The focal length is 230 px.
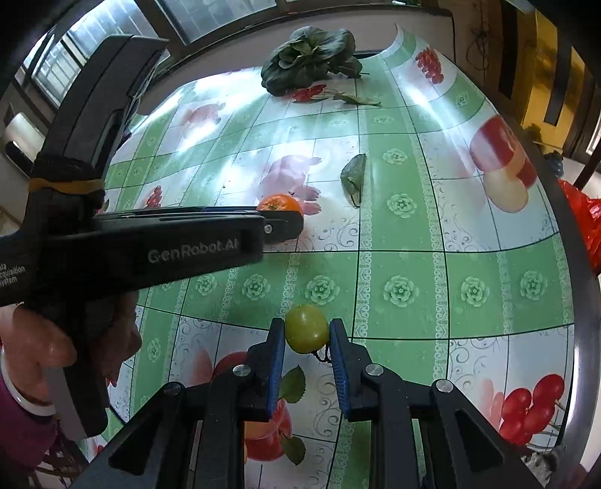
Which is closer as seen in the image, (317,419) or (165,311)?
(317,419)

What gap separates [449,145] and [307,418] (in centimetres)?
25.1

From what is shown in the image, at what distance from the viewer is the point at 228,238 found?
75 millimetres

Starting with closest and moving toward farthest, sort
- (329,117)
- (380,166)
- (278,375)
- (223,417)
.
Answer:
1. (223,417)
2. (278,375)
3. (380,166)
4. (329,117)

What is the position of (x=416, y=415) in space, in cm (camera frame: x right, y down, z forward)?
(4.1, 5.3, 6.3)

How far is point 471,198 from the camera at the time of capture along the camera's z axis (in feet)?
0.46

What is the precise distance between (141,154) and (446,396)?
507 mm

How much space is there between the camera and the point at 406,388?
69 mm

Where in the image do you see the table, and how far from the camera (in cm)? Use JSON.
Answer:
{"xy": [406, 286], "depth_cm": 13.7}

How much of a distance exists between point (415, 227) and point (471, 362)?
0.10 m

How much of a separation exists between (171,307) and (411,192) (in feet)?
0.75

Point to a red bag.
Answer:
[582, 222]

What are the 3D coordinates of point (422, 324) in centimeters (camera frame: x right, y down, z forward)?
(7.3, 3.5, 12.4)

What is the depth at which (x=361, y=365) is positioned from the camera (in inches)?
3.23

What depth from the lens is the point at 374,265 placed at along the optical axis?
14.9cm

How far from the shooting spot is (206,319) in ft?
0.56

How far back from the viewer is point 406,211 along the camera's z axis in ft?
0.51

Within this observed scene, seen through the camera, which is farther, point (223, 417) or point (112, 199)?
point (112, 199)

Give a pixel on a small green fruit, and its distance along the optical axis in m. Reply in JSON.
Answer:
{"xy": [307, 328], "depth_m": 0.110}

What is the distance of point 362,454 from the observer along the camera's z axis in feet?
0.34
